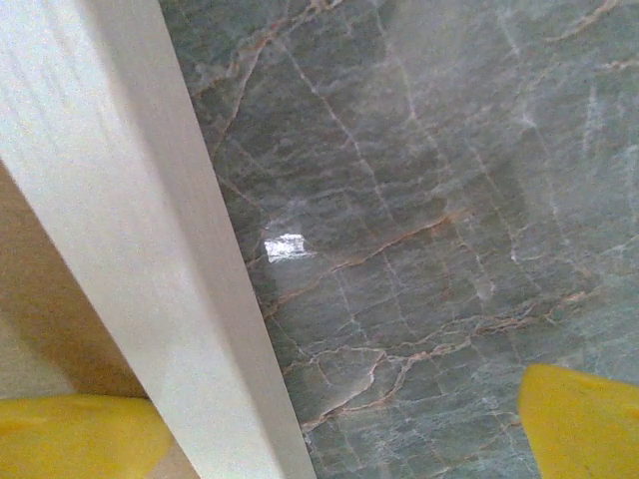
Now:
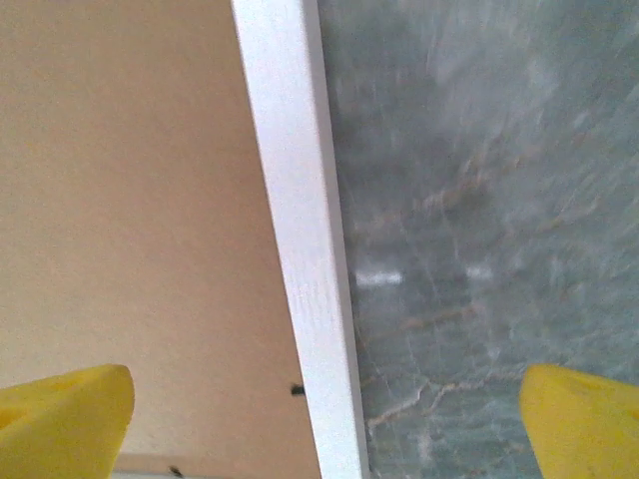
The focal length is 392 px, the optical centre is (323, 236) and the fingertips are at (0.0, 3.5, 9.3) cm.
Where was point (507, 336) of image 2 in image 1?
[506, 260]
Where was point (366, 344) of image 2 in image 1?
[275, 312]
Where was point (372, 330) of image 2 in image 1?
[281, 287]
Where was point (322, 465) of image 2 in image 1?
out of view
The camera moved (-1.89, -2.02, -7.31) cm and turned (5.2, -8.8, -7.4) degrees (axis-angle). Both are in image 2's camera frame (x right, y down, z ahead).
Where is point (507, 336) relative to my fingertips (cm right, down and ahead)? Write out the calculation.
Same point in image 1: (506, 260)
Lens distortion: small
With the camera's turn undone = (506, 260) rotated by (-5.2, 8.8, 7.4) degrees = (581, 330)
Disparity in x = 581 - 507 = 74 px
Pixels from centre = 581 - 323 = 258 px
Depth = (focal length * move right - pixels from centre * move ahead) / disparity = (392 * (-1.89) - 258 * (-7.31)) / 74 = (-740.88 - (-1885.98)) / 74 = 1145.1 / 74 = 15.5 cm
Right of the camera = (x - centre x) * depth / focal length = (507 - 323) * 15.5 / 392 = 7.3 cm
Down from the camera = (y - centre y) * depth / focal length = (336 - 236) * 15.5 / 392 = 4.0 cm
Offset = (right, down, depth) - fingertips = (7.3, 4.0, 15.5) - (0.0, 3.5, 9.3) = (7.3, 0.5, 6.2) cm
If I closed now, would that point be between the fingertips? no
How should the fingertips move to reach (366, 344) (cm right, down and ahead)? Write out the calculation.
Same point in image 1: (275, 312)
Lens distortion: small
With the camera's turn undone = (275, 312) rotated by (-5.2, 8.8, 7.4) degrees = (323, 346)
Disparity in x = 323 - 366 = -43 px
Pixels from centre = 323 - 323 = 0 px
Depth = (focal length * move right - pixels from centre * move ahead) / disparity = (392 * (-1.89) - 0 * (-7.31)) / (-43) = (-740.88 - 0) / (-43) = -740.88 / (-43) = 17.2 cm
Right of the camera = (x - centre x) * depth / focal length = (366 - 323) * 17.2 / 392 = 1.9 cm
Down from the camera = (y - centre y) * depth / focal length = (344 - 236) * 17.2 / 392 = 4.7 cm
Offset = (right, down, depth) - fingertips = (1.9, 4.7, 17.2) - (0.0, 3.5, 9.3) = (1.9, 1.2, 7.9) cm
If I closed now, would that point be between the fingertips? no
